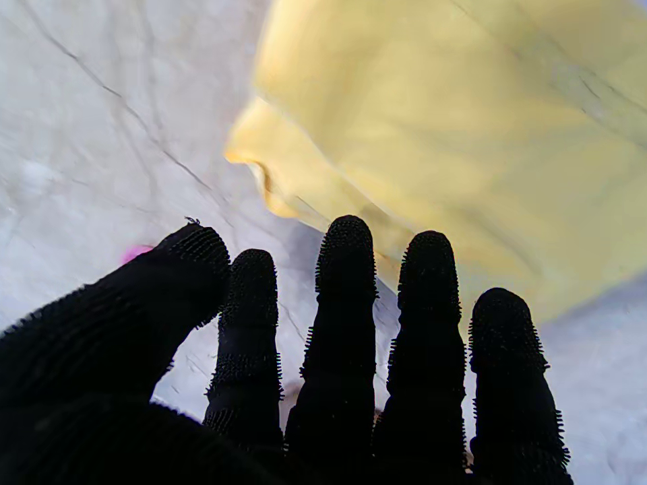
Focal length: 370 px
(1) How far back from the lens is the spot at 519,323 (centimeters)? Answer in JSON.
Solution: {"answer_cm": 10.4}
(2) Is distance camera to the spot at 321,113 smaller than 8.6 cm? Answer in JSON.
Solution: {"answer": false}
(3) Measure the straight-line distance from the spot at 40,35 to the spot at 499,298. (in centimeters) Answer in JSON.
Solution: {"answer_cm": 18.3}
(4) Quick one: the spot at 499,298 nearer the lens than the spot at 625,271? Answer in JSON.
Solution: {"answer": true}
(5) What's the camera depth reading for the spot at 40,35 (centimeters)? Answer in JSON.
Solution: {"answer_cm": 13.6}
